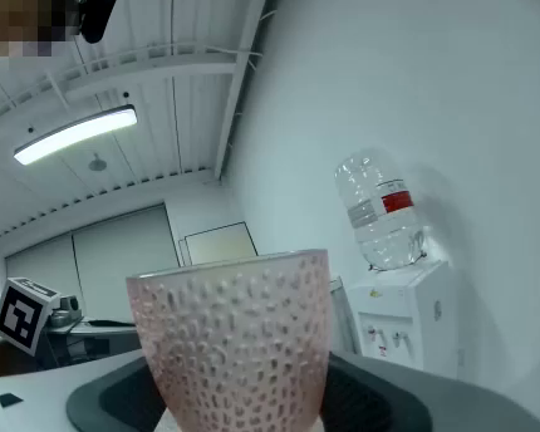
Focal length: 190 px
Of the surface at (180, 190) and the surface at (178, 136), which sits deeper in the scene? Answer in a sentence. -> The surface at (180, 190) is further.
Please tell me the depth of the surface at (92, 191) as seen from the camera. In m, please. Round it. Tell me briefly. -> Estimated at 2.3 meters.
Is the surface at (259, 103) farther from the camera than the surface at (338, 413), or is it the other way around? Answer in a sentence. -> The surface at (259, 103) is deeper.
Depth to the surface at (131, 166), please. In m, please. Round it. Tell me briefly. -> Roughly 2.3 meters.
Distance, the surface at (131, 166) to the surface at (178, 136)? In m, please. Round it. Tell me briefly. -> Close to 0.9 meters.
